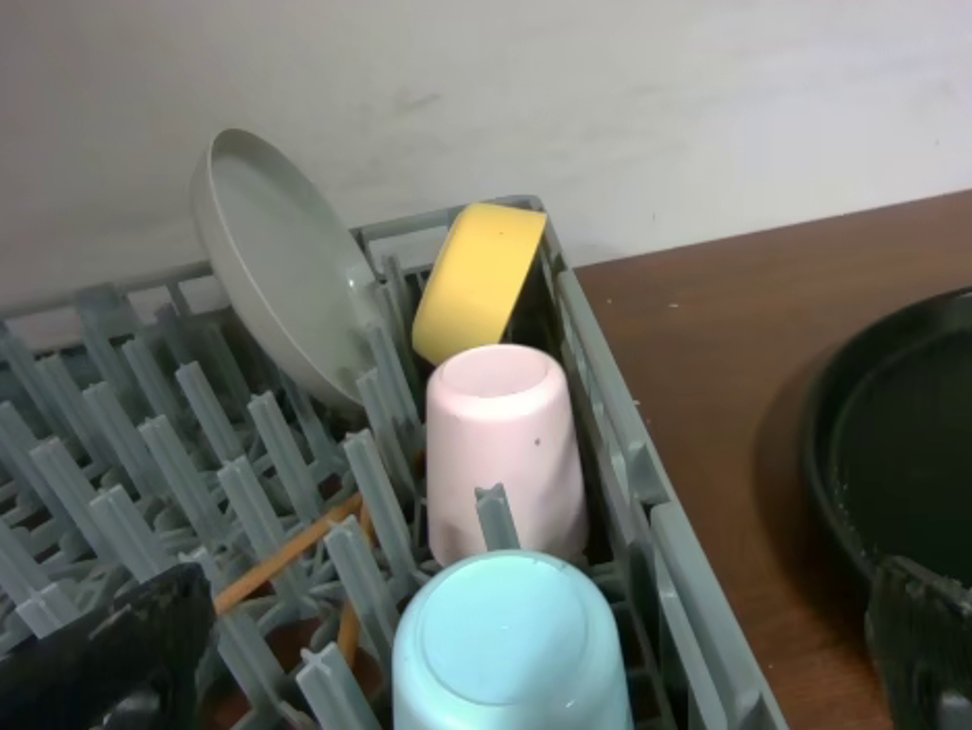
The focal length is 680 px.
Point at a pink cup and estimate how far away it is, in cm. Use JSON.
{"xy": [500, 440], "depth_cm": 25.7}
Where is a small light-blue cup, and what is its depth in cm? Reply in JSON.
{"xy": [506, 650], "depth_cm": 16.2}
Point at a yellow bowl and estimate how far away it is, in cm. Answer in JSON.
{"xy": [483, 264], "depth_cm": 36.0}
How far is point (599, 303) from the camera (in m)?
0.552
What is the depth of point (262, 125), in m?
0.542
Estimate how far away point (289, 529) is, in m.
0.353
